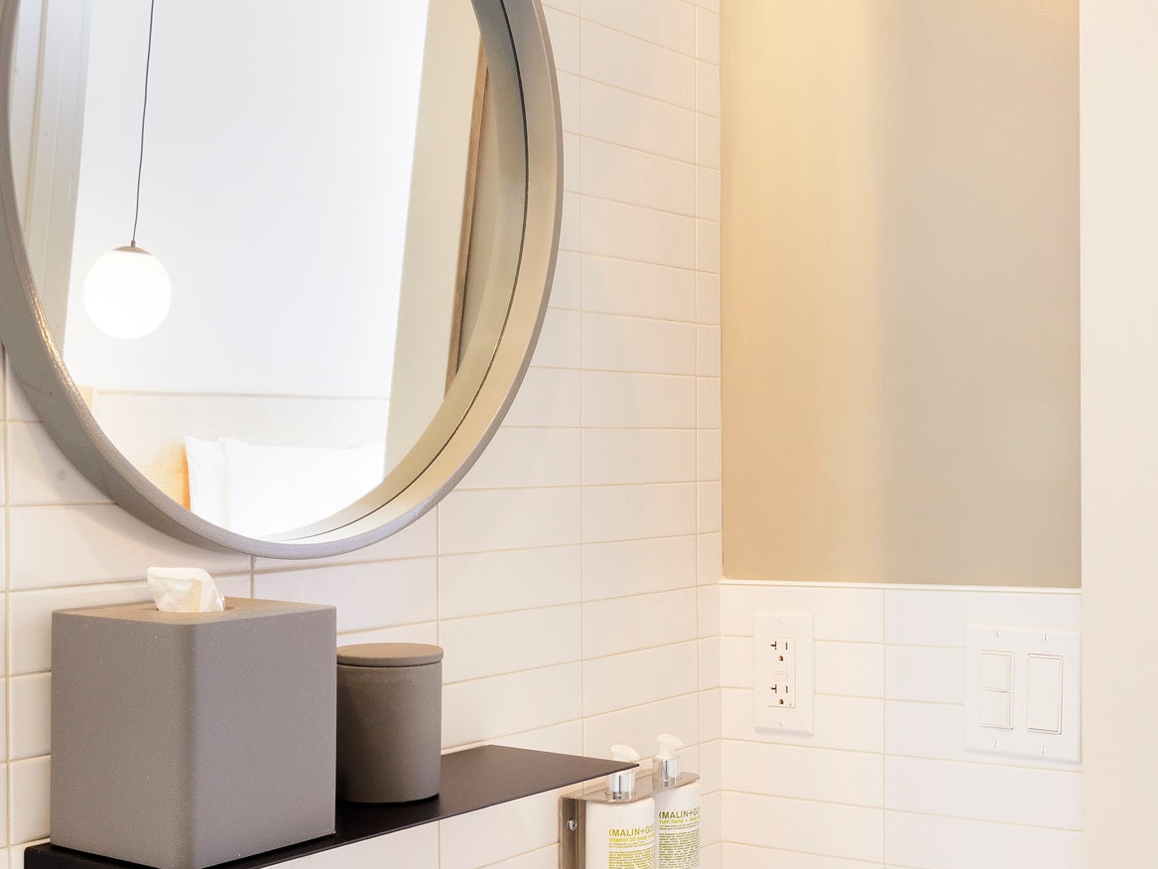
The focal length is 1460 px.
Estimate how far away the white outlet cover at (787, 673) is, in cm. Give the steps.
Endpoints: (784, 611), (783, 731)
Real span ≈ 12.5 cm
Apparent span = √((784 - 783)² + (731 - 611)²) = 120 px
Depth = focal length · real span / apparent span = 1460 · 12.5 / 120 = 152.1 cm
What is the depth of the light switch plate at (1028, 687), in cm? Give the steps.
Endpoints: (1021, 629), (1021, 758)
Real span ≈ 11.9 cm
Apparent span = 758 - 629 = 129 px
Depth = focal length · real span / apparent span = 1460 · 11.9 / 129 = 134.7 cm
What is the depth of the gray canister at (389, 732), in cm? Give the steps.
Endpoints: (390, 643), (388, 803)
Real span ≈ 10.9 cm
Apparent span = √((390 - 388)² + (803 - 643)²) = 160 px
Depth = focal length · real span / apparent span = 1460 · 10.9 / 160 = 99.5 cm
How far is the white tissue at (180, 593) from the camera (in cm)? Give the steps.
Endpoints: (151, 592), (220, 592)
Real span ≈ 4.1 cm
Apparent span = 220 - 151 = 69 px
Depth = focal length · real span / apparent span = 1460 · 4.1 / 69 = 86.8 cm
